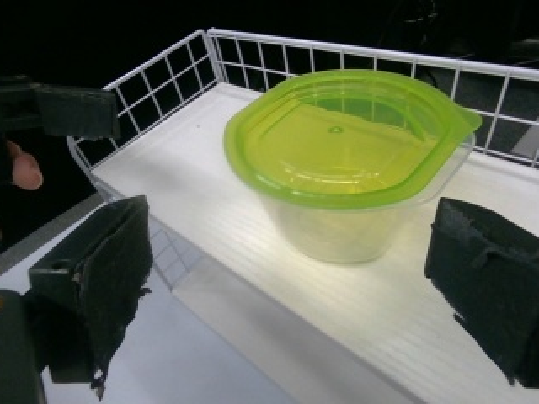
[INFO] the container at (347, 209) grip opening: 0.100 m
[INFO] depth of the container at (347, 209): 0.134 m
